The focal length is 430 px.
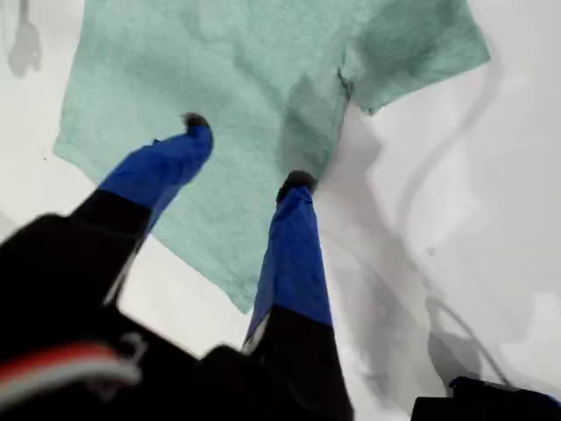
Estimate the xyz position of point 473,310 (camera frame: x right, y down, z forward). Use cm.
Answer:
(12.9, 6.6, 28.5)

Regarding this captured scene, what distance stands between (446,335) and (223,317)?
0.602ft

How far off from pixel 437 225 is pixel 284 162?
0.388ft

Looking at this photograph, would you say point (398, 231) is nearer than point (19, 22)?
Yes

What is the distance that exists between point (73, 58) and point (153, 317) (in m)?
0.254

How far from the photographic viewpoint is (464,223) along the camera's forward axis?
0.279 m

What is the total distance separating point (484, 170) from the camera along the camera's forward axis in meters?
0.268

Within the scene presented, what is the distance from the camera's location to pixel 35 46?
0.424 meters

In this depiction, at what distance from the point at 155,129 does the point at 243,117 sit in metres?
0.086

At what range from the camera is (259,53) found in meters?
0.308

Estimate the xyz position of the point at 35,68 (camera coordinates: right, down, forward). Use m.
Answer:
(-0.240, -0.140, 0.429)

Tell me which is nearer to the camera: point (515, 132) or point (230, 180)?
point (515, 132)

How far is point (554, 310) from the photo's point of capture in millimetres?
265

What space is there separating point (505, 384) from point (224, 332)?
8.60 inches

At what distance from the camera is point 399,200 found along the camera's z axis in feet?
0.968

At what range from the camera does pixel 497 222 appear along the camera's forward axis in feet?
0.887

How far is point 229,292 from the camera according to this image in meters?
0.372

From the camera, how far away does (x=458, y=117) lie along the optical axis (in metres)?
0.270

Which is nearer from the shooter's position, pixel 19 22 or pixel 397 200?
pixel 397 200

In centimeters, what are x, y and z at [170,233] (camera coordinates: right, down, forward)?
(-9.7, 2.1, 39.0)

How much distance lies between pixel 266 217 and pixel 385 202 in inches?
3.75
